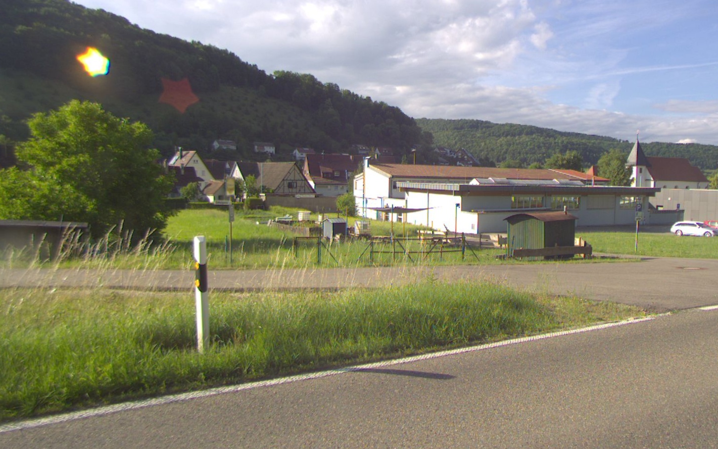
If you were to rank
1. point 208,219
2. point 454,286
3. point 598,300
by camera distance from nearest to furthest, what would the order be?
point 454,286 → point 598,300 → point 208,219

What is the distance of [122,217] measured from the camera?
105 feet

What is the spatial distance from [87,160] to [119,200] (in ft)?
9.15

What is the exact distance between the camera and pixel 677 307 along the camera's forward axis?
22.3 feet

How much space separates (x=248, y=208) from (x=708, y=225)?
194 ft

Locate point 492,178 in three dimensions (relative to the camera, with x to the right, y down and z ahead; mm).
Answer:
(16718, -5477, 59348)

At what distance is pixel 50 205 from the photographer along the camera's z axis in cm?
2822

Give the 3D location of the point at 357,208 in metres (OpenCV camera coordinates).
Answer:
(-0.03, -2.41, 77.73)

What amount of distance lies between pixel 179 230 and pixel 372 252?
2595cm

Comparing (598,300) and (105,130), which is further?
(105,130)

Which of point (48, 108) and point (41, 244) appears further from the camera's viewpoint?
point (48, 108)

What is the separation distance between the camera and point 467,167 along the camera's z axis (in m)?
76.4

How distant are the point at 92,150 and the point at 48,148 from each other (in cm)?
260

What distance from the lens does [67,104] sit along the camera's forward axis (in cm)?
3049

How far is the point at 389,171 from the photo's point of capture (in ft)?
219

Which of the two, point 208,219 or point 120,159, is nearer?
point 120,159

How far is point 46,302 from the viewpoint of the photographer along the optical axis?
1075 cm

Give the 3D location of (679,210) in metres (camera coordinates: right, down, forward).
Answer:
(47.04, -1.89, 67.42)

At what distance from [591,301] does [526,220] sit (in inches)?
489

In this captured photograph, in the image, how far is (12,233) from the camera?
20.7 meters

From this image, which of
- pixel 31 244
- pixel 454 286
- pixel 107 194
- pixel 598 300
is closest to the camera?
pixel 454 286

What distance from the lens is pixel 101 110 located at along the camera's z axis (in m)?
32.2

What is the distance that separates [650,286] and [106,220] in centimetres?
3064
